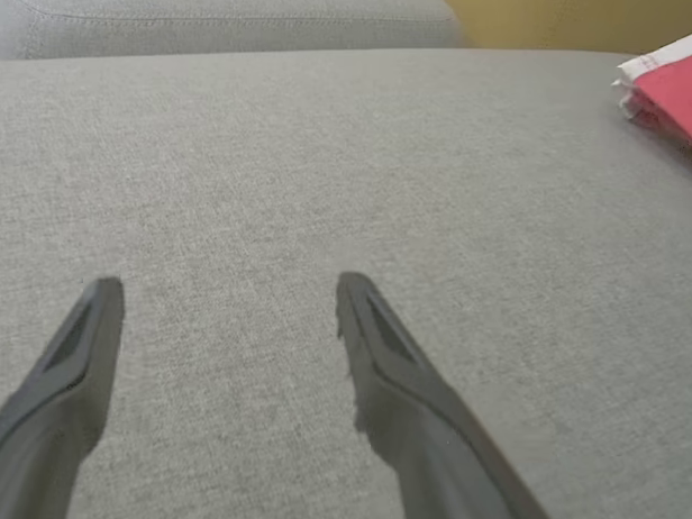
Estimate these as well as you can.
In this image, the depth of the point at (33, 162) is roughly 211 mm.
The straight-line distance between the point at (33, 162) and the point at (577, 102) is 351 mm.
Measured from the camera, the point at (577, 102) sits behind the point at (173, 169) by 176 mm.
